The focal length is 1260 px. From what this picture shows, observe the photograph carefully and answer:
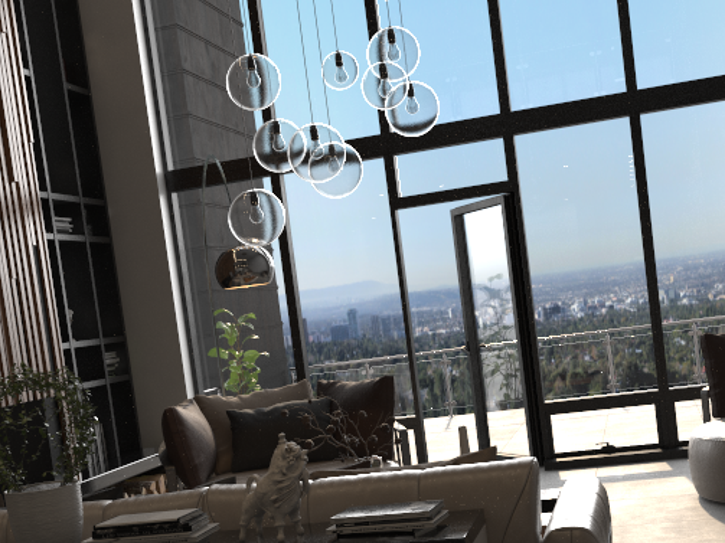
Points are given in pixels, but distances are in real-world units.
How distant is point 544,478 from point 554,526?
5.07 meters

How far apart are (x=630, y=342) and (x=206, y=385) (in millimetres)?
3168

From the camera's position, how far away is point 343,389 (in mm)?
7711

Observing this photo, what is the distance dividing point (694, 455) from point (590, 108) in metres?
2.92

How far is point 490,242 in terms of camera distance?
31.1 ft

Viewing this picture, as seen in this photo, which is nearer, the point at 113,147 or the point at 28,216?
the point at 28,216

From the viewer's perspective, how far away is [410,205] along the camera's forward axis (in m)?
9.23

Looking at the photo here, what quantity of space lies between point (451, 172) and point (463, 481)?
5.93 meters

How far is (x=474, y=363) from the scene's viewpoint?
9.86 m

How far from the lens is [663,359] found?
29.1 ft

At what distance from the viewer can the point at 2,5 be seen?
26.1 feet

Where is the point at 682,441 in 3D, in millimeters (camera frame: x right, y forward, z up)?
(2226, 8866, -1192)

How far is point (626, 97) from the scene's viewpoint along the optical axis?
352 inches

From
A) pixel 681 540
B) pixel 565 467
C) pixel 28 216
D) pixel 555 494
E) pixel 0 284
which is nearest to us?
pixel 555 494

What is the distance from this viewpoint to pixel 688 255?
894 centimetres

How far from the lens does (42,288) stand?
7940mm

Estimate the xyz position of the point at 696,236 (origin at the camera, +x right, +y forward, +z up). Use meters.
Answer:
(2.29, 8.93, 0.22)

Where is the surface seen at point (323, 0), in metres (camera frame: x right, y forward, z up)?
(-0.29, 9.48, 1.94)

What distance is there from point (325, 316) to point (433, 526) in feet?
20.7

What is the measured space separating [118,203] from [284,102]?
144cm

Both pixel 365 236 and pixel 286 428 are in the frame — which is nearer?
pixel 286 428

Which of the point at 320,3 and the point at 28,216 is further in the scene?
the point at 320,3

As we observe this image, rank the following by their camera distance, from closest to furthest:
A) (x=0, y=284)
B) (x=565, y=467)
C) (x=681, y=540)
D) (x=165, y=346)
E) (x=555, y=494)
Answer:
(x=555, y=494)
(x=681, y=540)
(x=0, y=284)
(x=565, y=467)
(x=165, y=346)
